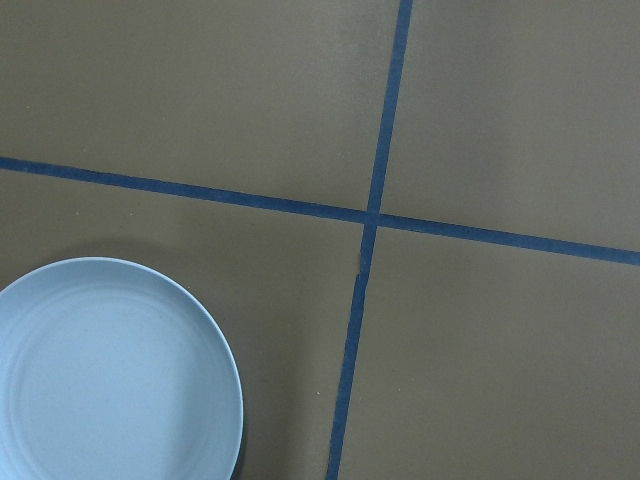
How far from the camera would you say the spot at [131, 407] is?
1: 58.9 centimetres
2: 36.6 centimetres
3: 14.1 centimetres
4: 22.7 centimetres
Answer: 2
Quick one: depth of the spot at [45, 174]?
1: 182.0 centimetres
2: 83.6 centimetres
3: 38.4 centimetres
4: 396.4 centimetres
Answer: 3
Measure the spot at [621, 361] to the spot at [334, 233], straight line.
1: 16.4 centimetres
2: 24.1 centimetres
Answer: 2
